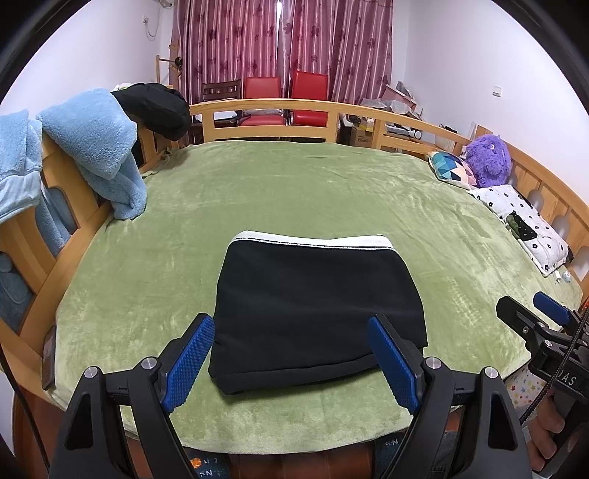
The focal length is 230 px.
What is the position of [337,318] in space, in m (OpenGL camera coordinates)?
(0.069, -0.092, -0.319)

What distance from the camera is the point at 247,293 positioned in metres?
0.35

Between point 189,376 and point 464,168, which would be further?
point 464,168

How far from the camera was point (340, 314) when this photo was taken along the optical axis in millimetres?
324

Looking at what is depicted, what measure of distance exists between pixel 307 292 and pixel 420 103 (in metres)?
2.52

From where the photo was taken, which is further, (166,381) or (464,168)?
(464,168)

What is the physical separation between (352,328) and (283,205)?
1.426 feet

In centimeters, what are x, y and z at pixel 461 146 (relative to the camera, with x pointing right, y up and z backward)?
(118.6, 75.9, -109.3)

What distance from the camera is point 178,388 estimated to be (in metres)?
0.07

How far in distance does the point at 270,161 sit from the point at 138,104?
23.75 inches

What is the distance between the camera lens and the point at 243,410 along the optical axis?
0.25 metres

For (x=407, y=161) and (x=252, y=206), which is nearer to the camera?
(x=252, y=206)

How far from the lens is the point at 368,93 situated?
199.2 centimetres

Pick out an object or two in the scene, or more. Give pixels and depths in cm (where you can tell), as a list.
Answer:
- purple plush toy [487, 157]
- green blanket [295, 192]: 71.1 cm
- patterned cushion [451, 170]: 95.2 cm
- black garment [154, 107]: 58.5 cm
- spotted pillow [524, 216]
- black pants [312, 305]: 33.7 cm

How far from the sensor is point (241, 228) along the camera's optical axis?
21.96 inches

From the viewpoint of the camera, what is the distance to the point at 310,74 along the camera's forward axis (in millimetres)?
1716

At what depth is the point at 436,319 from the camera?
0.37m

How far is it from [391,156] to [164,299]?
1.24m
